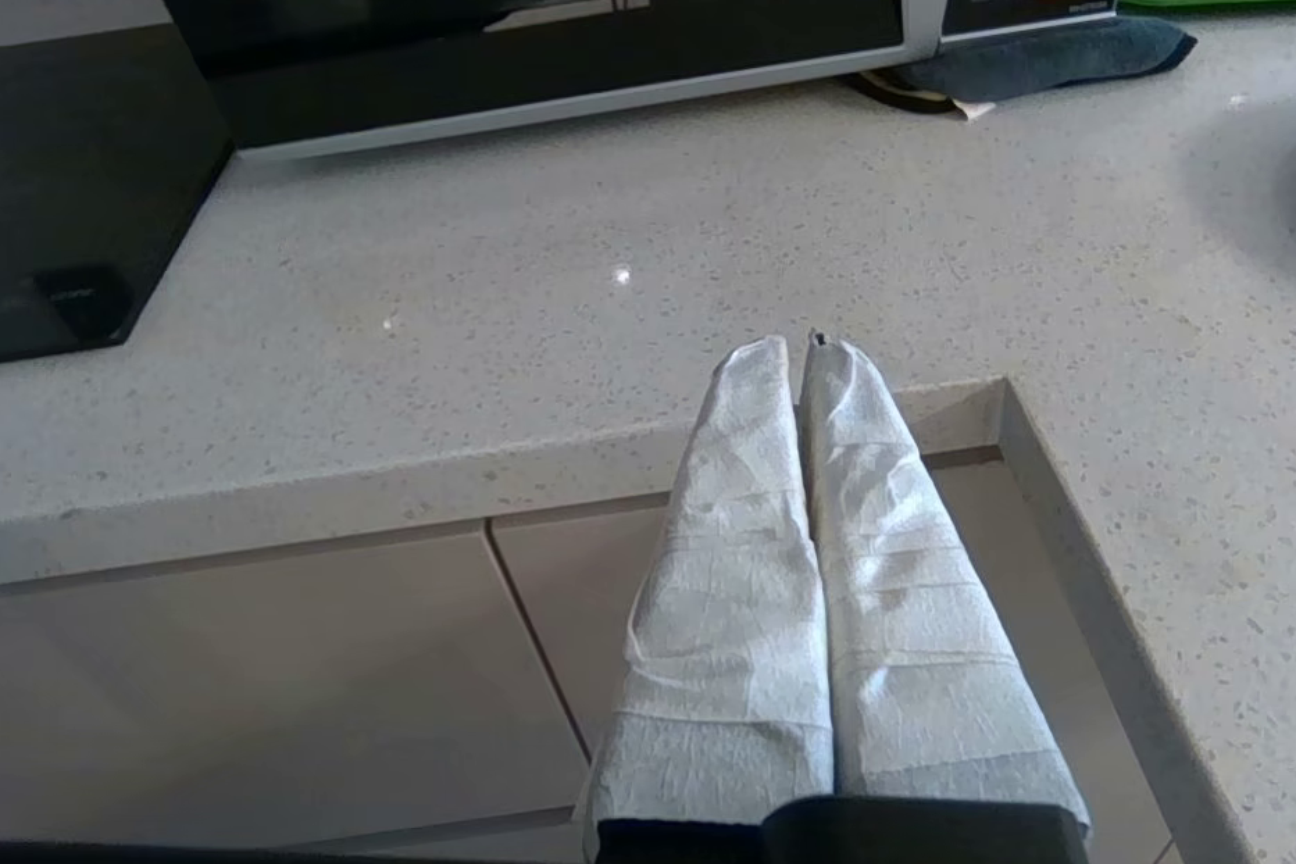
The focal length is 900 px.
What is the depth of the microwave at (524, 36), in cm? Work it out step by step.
Actual size ≈ 41.2 cm
Endpoints: (182, 36), (991, 36)
Size in pixels = 991 - 182 = 809 px
Distance = focal length · actual size / size in pixels = 900 · 41.2 / 809 = 45.8 cm
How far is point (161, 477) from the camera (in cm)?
35.4
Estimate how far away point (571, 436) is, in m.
0.344
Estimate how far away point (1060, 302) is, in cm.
37.3
